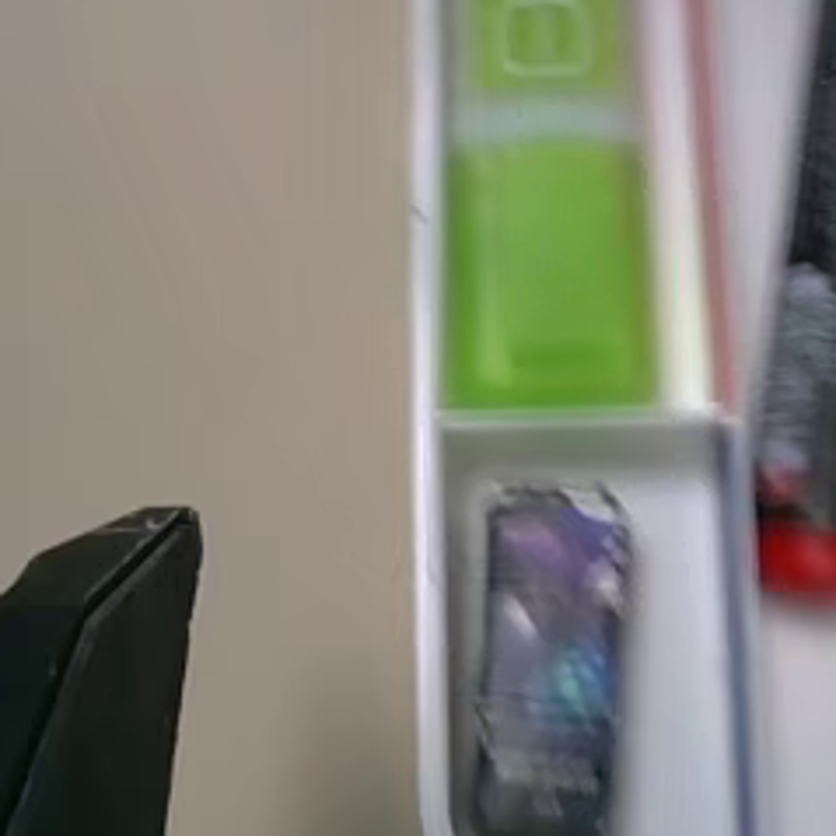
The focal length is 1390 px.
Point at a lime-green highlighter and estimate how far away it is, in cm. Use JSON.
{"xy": [547, 232], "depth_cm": 17.6}
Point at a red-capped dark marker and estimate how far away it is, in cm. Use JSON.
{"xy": [827, 445], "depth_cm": 16.6}
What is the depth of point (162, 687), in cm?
11.3
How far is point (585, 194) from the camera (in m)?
0.178
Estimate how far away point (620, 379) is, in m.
0.174
